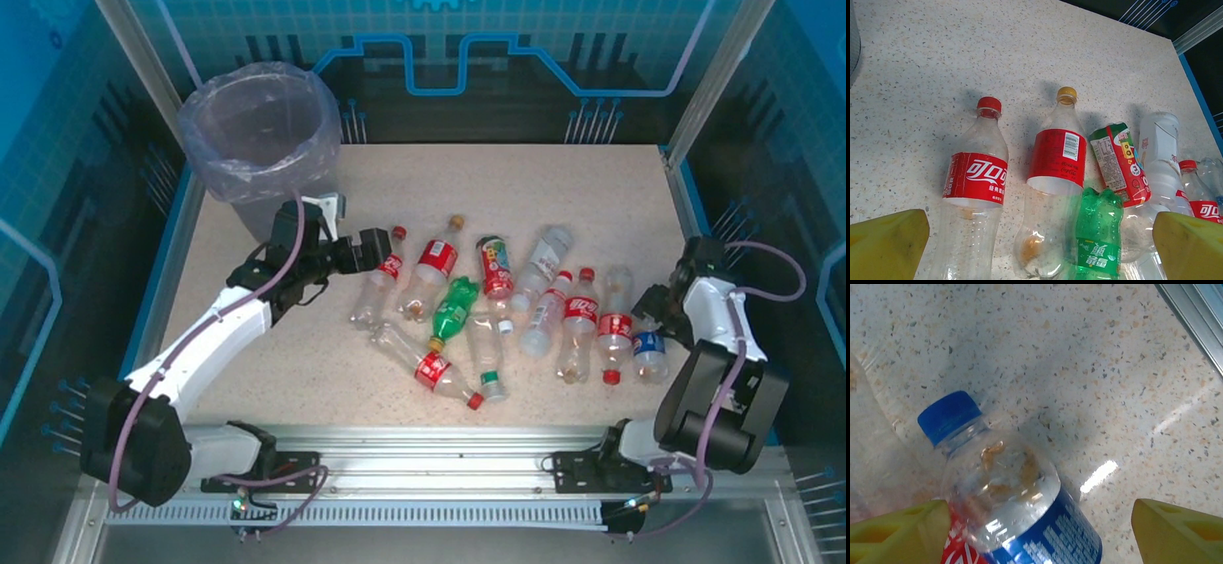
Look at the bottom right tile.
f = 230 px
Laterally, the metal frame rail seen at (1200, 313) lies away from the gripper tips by 9.6cm right.
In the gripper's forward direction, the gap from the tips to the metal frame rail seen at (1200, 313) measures 8.4cm.
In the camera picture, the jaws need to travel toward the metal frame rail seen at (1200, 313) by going up.
